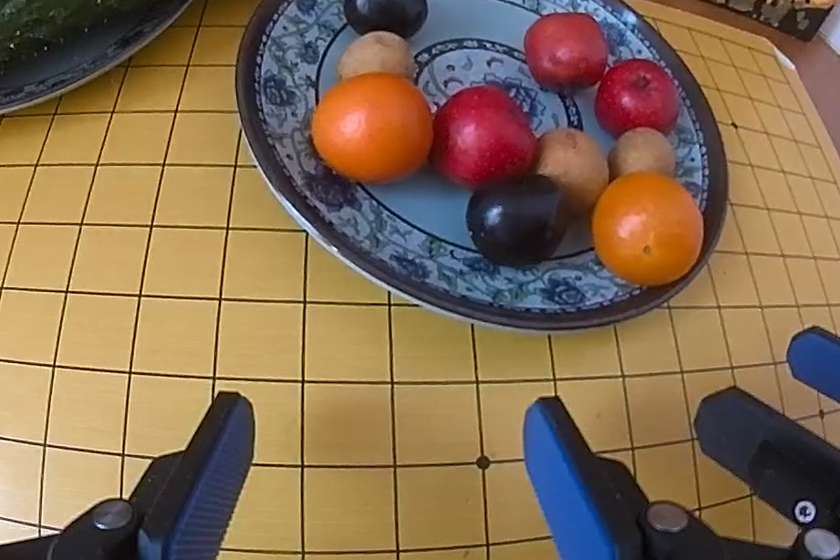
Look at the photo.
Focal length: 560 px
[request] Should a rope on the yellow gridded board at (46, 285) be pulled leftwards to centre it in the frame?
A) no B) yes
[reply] A)
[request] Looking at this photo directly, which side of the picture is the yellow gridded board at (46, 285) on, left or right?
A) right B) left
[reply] B)
